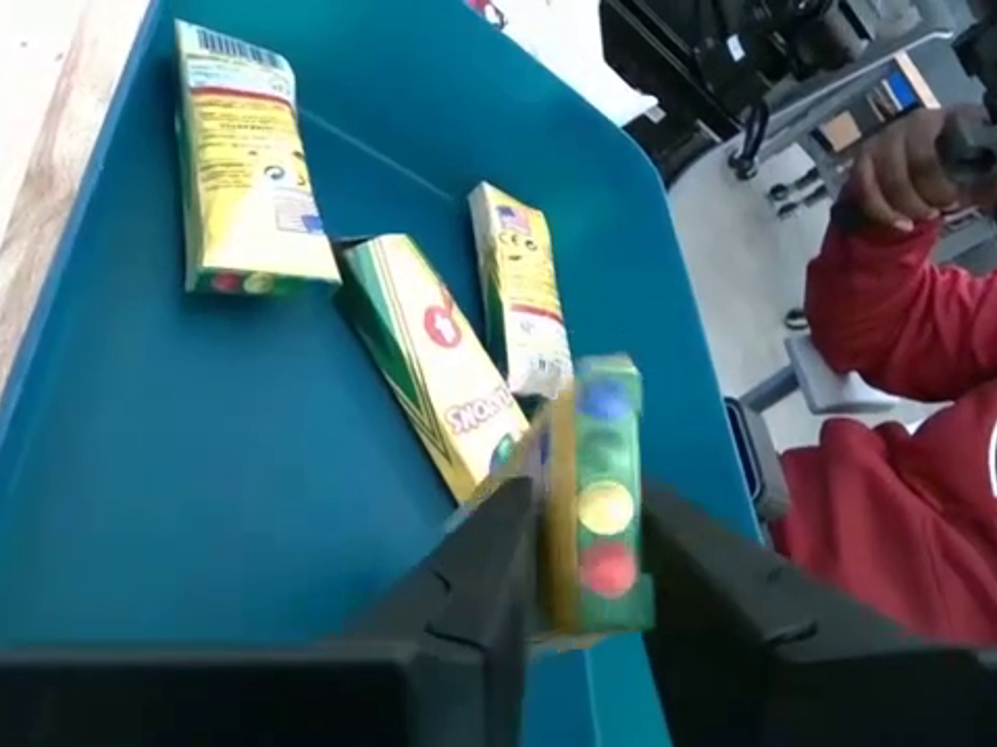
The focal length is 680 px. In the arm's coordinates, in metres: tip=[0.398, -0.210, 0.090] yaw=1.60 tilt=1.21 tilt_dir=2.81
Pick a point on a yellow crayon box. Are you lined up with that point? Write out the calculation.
Yellow crayon box: at (596, 490)
Where the gripper would land if lowered vertically: (295, 642)
Gap right in the picture ≈ -0.014 m (measured in the arm's xy plane; from this camera angle, the point appears right of the landing spot)
Gap up in the picture ≈ -0.012 m (measured in the arm's xy plane; from this camera angle, the point appears above the landing spot)
Picture right, in the arm's axes = (cos(yaw), sin(yaw)) = (cos(1.60), sin(1.60)) = (-0.029, 1.000)
Picture up, in the arm's axes = (-sin(yaw), cos(yaw)) = (-1.000, -0.029)
Move = gap right · picture right + gap up · picture up = -0.014 · (-0.029, 1.000) + (-0.012) · (-1.000, -0.029) = (0.012, -0.014) m
Goal = tip + move = (0.398, -0.210) + (0.012, -0.014) = (0.410, -0.224) m
Distance to move = √(0.012² + (-0.014)²) = 0.018 m
Lined up (within 0.02 m)? 0.018 < 0.02, so yes
